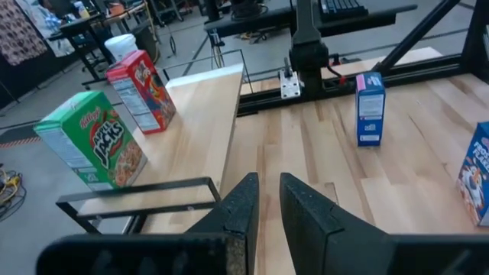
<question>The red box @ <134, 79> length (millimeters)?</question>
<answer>126 mm.</answer>
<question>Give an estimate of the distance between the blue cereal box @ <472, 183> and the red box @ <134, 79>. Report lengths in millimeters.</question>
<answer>497 mm.</answer>
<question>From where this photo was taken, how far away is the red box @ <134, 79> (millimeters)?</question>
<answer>376 mm.</answer>
